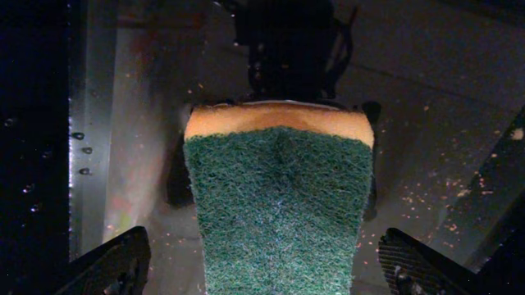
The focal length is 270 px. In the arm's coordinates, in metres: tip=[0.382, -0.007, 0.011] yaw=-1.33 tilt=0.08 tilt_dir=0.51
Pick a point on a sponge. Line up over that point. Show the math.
Sponge: at (279, 214)
Spot straight below the gripper: (265, 241)
Gap right in the image ≈ 0.004 m
Gap up in the image ≈ 0.020 m
Image right, in the arm's axes = (cos(yaw), sin(yaw)) = (cos(-1.33), sin(-1.33)) = (0.238, -0.971)
Image up, in the arm's axes = (-sin(yaw), cos(yaw)) = (0.971, 0.238)
Move = gap right × image right + gap up × image up = 0.004 × (0.238, -0.971) + 0.020 × (0.971, 0.238) = (0.020, 0.001) m
Goal = tip + move = (0.382, -0.007) + (0.020, 0.001) = (0.402, -0.006) m
Distance to move = √(0.020² + 0.001²) = 0.02002 m
Lined up before the move (within 0.02 m)? 0.02002 ≥ 0.02, so no
